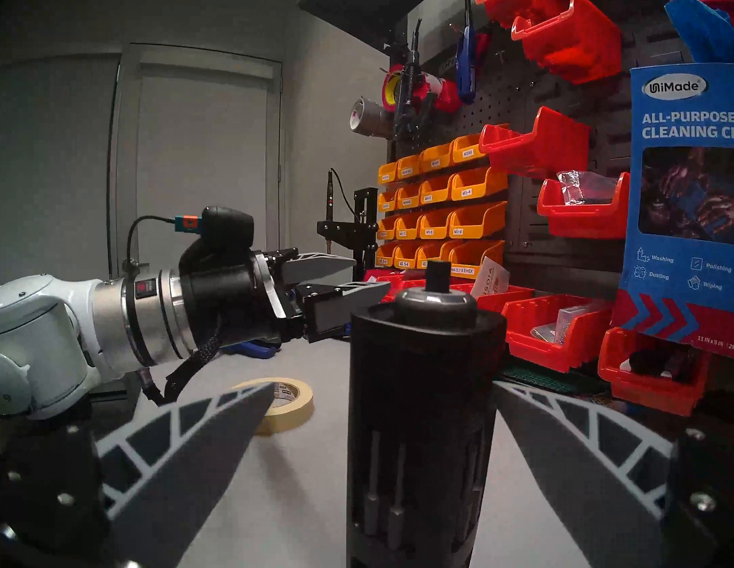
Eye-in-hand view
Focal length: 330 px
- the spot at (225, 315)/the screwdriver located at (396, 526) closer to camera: the screwdriver located at (396, 526)
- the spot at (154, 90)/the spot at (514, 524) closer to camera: the spot at (514, 524)
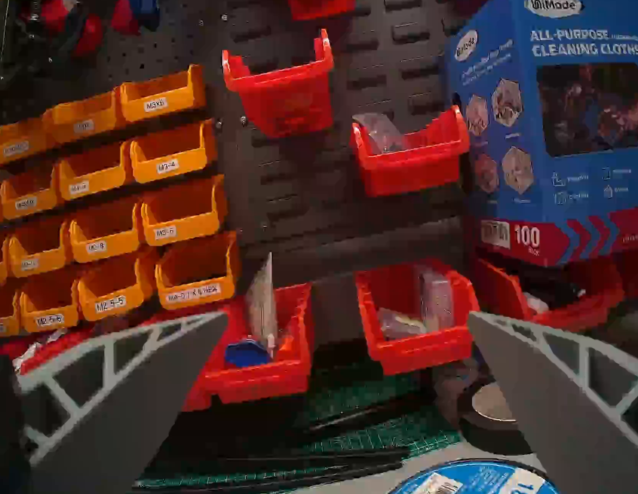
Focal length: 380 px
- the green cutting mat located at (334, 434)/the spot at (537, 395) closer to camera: the spot at (537, 395)
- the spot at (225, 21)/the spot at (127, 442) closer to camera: the spot at (127, 442)
